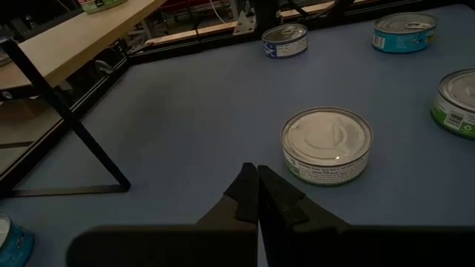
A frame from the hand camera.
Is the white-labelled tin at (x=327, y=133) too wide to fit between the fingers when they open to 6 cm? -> Yes
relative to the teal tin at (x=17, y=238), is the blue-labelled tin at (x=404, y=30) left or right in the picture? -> Right
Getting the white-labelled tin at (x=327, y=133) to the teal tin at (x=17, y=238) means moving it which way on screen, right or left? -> Left
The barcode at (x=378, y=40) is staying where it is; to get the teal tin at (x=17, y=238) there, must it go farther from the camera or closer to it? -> Farther
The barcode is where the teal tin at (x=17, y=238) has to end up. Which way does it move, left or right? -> Right
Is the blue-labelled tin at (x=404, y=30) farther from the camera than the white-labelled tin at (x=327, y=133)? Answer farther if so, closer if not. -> Farther
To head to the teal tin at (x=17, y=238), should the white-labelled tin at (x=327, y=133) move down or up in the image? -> Down
